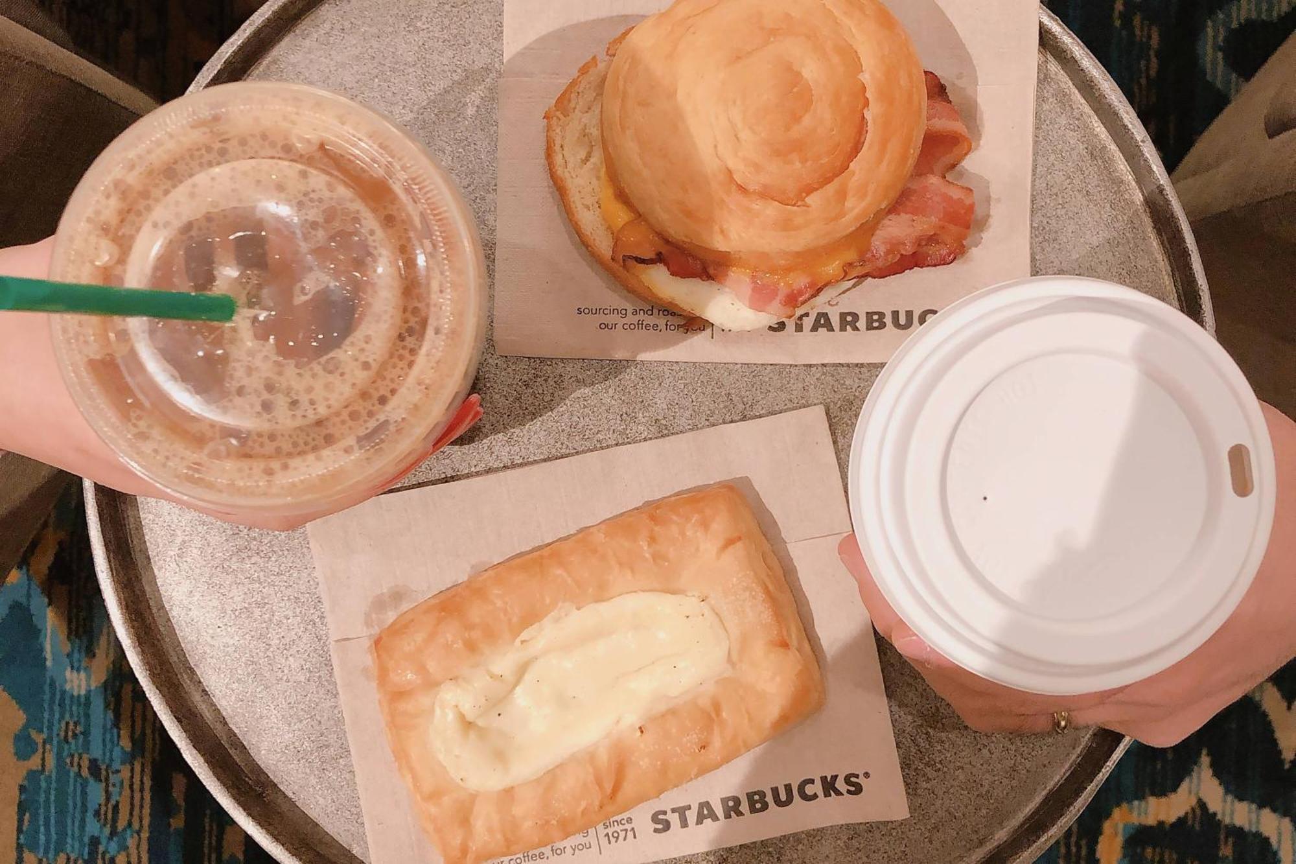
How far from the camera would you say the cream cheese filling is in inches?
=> 11.8
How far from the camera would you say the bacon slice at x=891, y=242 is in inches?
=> 11.9
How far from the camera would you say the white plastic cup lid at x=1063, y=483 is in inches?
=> 9.9
